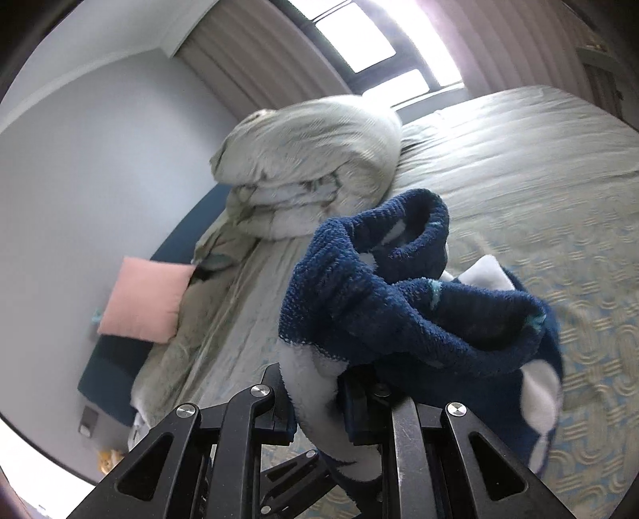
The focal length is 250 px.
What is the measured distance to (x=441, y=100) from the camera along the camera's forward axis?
137.4 centimetres

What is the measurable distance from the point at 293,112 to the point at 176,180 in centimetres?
98.5

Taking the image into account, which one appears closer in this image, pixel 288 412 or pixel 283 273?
pixel 288 412

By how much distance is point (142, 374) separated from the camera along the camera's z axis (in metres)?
0.687

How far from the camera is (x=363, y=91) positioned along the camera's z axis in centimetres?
159.5

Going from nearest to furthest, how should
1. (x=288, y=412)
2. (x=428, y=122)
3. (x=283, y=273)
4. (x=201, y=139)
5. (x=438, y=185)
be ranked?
(x=288, y=412)
(x=438, y=185)
(x=283, y=273)
(x=428, y=122)
(x=201, y=139)

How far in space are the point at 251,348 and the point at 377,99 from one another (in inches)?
82.20

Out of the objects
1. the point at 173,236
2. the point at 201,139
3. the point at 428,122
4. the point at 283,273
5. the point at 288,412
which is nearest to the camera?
the point at 288,412

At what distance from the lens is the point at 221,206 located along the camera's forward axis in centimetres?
123.0

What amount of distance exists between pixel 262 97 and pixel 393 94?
1.092 m

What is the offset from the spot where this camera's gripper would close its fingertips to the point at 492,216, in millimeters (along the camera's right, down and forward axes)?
(326, -152, 247)

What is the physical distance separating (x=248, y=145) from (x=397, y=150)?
0.485 metres

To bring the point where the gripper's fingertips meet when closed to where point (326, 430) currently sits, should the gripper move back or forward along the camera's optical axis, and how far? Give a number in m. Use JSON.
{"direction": "back", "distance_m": 0.051}

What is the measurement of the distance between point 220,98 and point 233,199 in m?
1.548

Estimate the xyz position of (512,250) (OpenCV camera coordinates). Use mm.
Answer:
(310, -45, 307)

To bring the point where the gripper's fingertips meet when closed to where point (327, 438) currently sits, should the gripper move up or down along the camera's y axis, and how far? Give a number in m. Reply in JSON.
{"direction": "down", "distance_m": 0.024}

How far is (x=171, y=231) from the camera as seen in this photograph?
3.804 feet

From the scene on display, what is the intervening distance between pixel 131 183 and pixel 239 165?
2.810 feet

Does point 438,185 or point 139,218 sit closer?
point 438,185

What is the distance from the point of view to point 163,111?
3.746 feet

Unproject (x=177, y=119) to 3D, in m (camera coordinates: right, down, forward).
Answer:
(-1.002, -1.110, 1.248)

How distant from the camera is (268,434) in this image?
66 millimetres

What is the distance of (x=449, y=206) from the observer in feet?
1.548

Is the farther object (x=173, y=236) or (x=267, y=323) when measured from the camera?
(x=173, y=236)

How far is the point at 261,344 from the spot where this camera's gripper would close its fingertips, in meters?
0.467

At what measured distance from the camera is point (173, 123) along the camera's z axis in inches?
48.01

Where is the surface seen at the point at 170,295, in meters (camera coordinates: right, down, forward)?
(-0.604, 0.070, 0.858)
